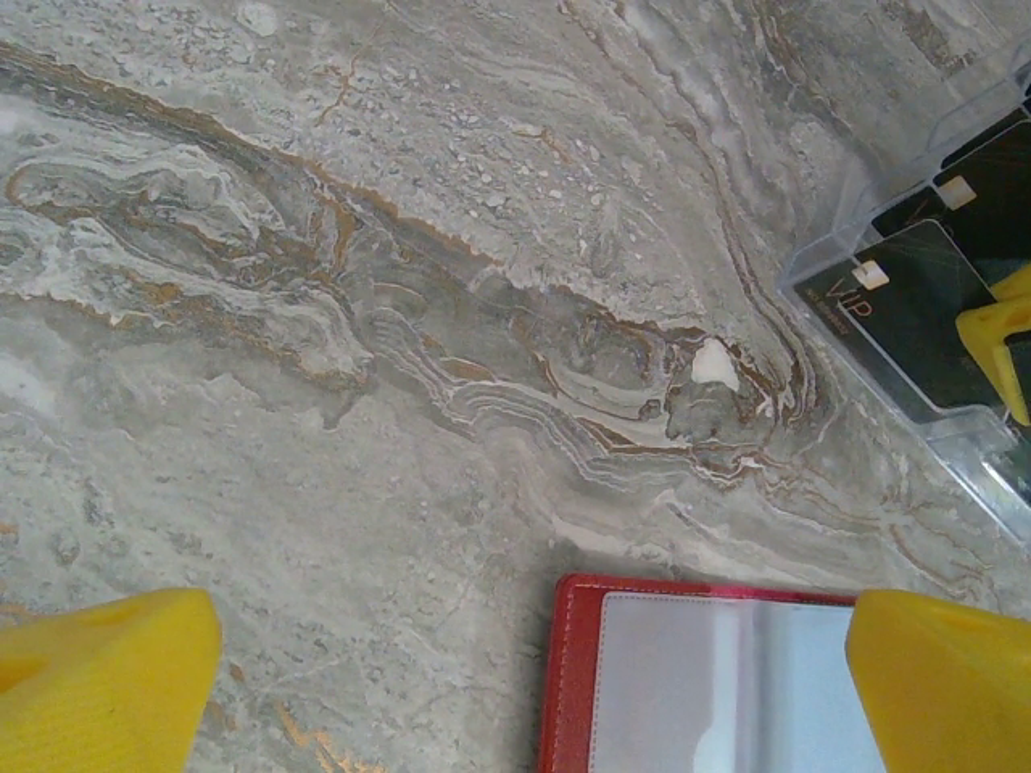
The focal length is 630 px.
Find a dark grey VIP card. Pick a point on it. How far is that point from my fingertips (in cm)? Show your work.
Where the fingertips would meet: pixel (532, 625), depth: about 9.3 cm
Dark grey VIP card: pixel (907, 314), depth: about 22.9 cm
Forward = object depth - fingertip depth = 22.9 - 9.3 = 13.6 cm
Right of the fingertips: about 13.9 cm
Down from the fingertips: about -6.2 cm
Distance = sqrt(forward^2 + right^2 + down^2) = sqrt(13.6^2 + 13.9^2 + (-6.2)^2) = 20.4 cm
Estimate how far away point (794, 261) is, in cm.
25.3
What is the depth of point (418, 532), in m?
0.173
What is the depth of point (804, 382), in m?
0.245
